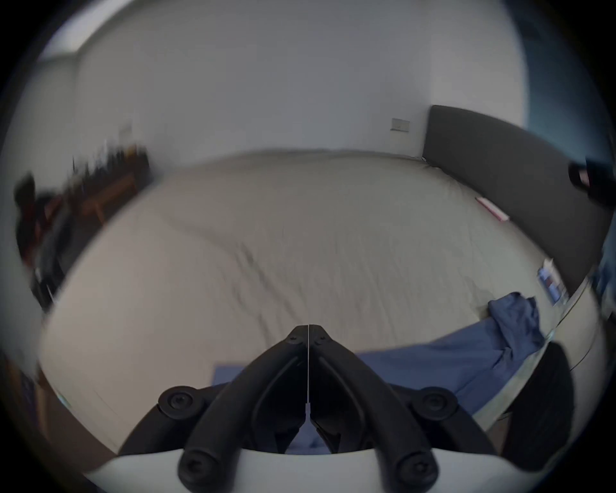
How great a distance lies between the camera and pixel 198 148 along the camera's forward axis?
103.5cm

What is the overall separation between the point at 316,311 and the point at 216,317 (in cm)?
15.3

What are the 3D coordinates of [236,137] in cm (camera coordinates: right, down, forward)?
(-49.1, -75.9, 104.8)

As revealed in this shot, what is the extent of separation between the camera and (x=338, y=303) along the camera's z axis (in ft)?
0.895

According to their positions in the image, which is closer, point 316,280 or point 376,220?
point 316,280

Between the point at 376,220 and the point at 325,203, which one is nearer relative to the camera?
the point at 376,220

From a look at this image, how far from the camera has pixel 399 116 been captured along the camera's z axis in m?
1.054

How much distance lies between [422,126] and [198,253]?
68.05 inches

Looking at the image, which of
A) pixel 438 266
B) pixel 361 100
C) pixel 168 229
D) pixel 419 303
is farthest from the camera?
pixel 361 100

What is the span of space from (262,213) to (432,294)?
0.433m

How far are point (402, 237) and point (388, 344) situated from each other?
27.1cm

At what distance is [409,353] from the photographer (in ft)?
0.676

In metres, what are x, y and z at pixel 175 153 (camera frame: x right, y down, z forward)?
(-0.991, -0.702, 1.003)

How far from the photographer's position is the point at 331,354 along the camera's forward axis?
0.074m

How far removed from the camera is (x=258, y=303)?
266 millimetres

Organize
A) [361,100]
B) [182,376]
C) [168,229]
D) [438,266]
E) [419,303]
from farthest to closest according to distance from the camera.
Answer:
[361,100] > [168,229] > [438,266] > [419,303] > [182,376]

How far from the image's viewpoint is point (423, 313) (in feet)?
0.835

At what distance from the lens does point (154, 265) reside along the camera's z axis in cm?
30.8

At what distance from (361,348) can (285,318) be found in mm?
116

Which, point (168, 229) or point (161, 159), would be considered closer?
point (168, 229)

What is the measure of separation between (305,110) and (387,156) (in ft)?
2.094

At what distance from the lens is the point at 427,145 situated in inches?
43.85

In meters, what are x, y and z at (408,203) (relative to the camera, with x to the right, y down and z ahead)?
(0.342, -0.151, 0.550)
